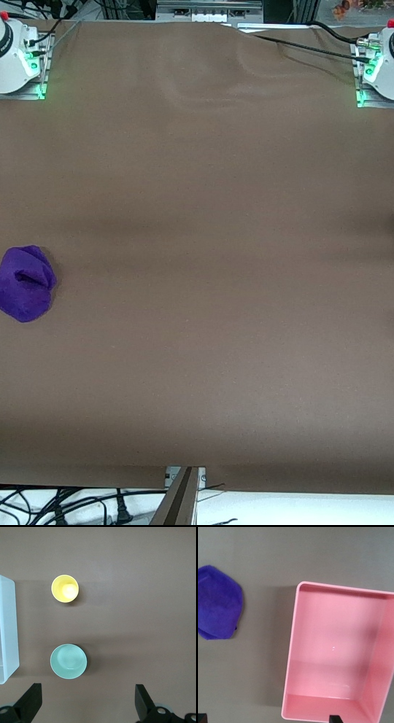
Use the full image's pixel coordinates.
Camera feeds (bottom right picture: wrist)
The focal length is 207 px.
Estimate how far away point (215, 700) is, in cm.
59.7
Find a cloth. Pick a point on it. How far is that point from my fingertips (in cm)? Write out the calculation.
Where the fingertips would meet: pixel (270, 718), depth: about 16.4 cm
Cloth: pixel (213, 610), depth: about 46.2 cm
Ahead = object depth - fingertip depth = 46.2 - 16.4 = 29.8 cm
Right of the fingertips: about -14.7 cm
Down from the fingertips: about -13.5 cm
Distance = sqrt(ahead^2 + right^2 + down^2) = sqrt(29.8^2 + (-14.7)^2 + (-13.5)^2) = 35.9 cm
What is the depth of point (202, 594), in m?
0.46
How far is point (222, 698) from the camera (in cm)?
59.5
